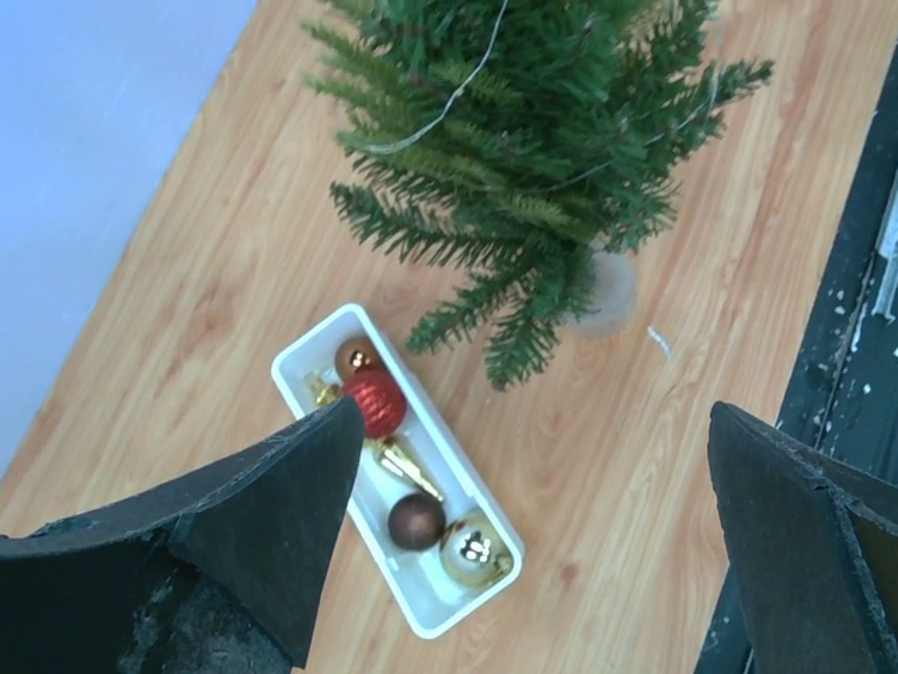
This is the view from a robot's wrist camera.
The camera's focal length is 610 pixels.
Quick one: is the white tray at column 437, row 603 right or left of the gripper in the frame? left
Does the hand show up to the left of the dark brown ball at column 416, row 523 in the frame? Nope.
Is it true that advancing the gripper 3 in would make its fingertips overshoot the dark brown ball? Nope.
